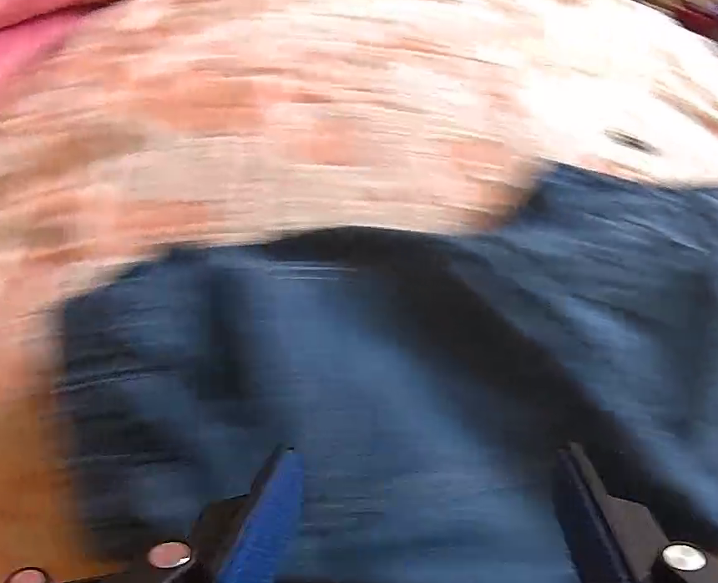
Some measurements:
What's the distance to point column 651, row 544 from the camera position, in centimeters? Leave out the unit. 7.0
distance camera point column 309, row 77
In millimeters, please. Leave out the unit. 371
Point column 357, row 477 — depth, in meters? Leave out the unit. 0.151
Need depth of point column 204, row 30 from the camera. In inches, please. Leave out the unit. 17.2
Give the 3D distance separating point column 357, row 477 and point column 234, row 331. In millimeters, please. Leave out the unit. 62
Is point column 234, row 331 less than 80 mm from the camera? no
